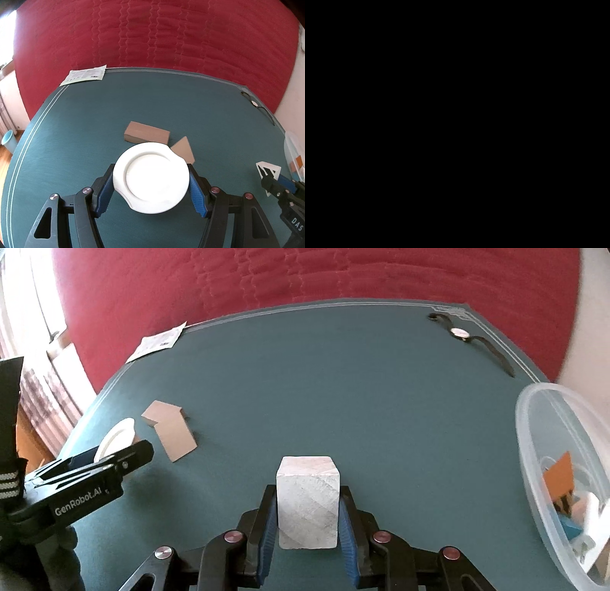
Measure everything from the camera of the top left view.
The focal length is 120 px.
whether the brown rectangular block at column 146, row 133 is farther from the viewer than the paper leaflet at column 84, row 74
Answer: no
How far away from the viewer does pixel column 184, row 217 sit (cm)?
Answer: 10.1 centimeters
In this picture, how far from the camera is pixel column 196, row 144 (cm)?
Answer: 17.9 centimeters
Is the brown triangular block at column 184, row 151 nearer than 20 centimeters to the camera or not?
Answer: yes
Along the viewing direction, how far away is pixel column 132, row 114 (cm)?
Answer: 21.5 centimeters
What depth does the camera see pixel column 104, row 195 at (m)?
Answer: 0.073 meters
